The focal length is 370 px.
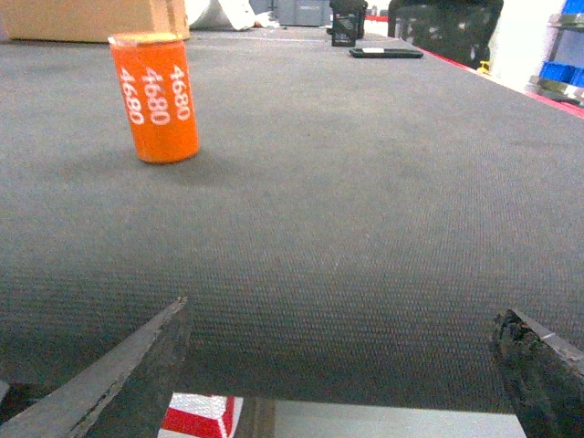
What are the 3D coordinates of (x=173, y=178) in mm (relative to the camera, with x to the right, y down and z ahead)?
(-85, -34, 251)

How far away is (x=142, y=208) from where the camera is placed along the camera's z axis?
216 millimetres

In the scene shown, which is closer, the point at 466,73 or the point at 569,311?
the point at 569,311

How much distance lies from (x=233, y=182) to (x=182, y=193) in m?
0.034

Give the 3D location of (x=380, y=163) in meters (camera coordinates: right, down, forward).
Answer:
(0.062, -0.048, 0.279)

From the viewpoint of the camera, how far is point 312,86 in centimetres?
53.9

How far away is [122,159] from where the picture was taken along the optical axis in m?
0.279

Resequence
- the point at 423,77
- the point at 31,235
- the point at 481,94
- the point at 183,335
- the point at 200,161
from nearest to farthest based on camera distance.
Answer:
the point at 183,335 < the point at 31,235 < the point at 200,161 < the point at 481,94 < the point at 423,77

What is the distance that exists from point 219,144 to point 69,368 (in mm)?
198

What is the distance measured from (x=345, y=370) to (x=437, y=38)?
1.934 m

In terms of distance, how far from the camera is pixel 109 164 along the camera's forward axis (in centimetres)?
27.0

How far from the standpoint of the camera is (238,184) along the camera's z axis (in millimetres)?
243

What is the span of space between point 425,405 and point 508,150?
9.41 inches

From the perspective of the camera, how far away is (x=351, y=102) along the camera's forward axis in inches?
17.86

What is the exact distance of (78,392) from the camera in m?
0.066

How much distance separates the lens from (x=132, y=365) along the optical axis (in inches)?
2.87

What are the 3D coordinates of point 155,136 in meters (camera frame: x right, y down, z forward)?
(-0.101, -0.065, 0.260)

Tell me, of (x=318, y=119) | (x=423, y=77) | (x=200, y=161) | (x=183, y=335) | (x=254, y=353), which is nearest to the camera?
(x=183, y=335)

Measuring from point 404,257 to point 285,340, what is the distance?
7.0 cm

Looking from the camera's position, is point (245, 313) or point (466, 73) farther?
point (466, 73)

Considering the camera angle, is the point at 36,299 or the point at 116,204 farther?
the point at 116,204

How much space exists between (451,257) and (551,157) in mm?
189

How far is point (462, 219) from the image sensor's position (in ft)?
0.691
